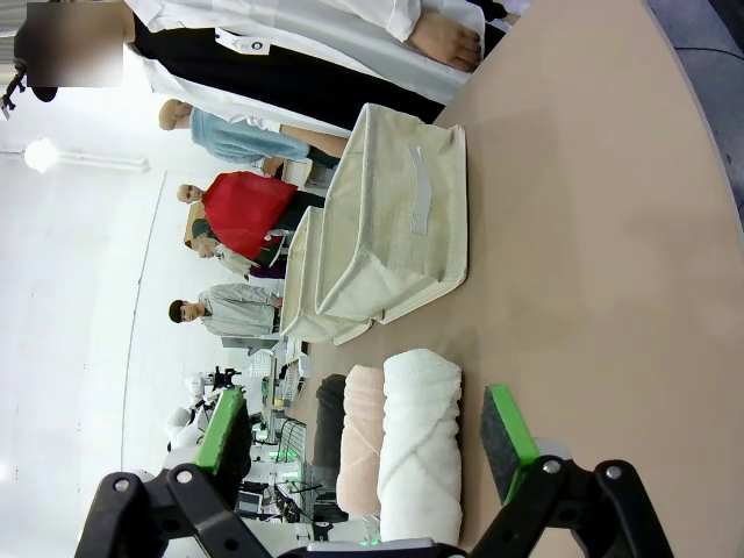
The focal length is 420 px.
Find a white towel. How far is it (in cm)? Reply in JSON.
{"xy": [421, 446], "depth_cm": 39.1}
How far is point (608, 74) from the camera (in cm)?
28.2
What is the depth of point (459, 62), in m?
0.551
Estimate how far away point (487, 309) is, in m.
0.425
